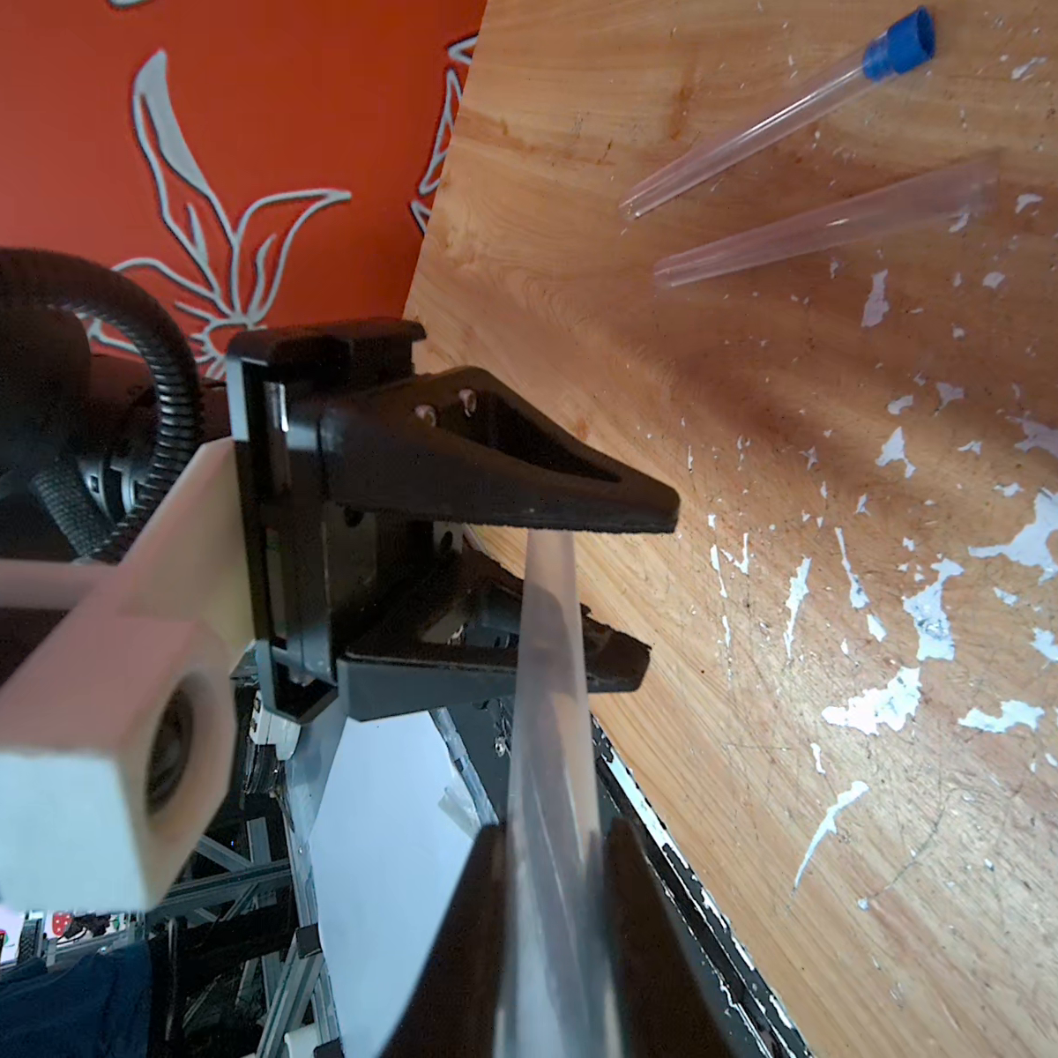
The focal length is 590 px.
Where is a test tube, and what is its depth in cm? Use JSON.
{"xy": [949, 192], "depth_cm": 20.6}
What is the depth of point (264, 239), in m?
0.570
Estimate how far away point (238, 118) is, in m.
0.519
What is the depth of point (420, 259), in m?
0.595
